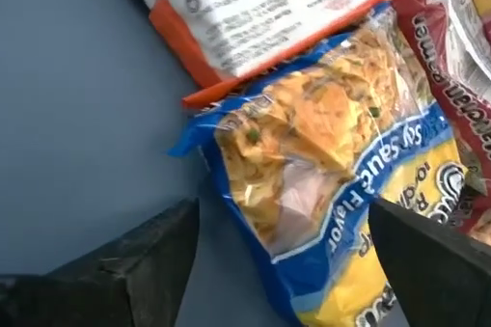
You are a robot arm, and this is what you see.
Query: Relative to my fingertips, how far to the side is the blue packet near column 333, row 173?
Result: Right by 0.017 m.
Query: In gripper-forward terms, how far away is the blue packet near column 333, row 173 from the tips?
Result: About 0.006 m.
